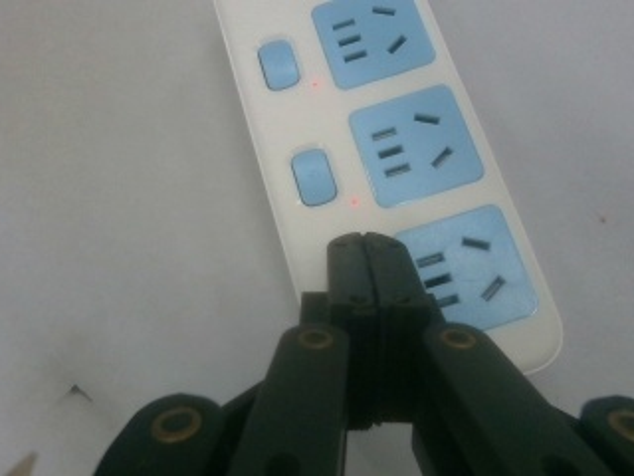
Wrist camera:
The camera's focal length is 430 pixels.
Q: Which is closer: the spot at pixel (48, 169), the spot at pixel (567, 282)?
A: The spot at pixel (567, 282).
Q: Tell me the distance between the camera and the white power strip near (302, 119).
A: 13.6 centimeters.
Q: Which is the closer of the two, the spot at pixel (605, 137) or the spot at pixel (539, 306)?
A: The spot at pixel (539, 306).
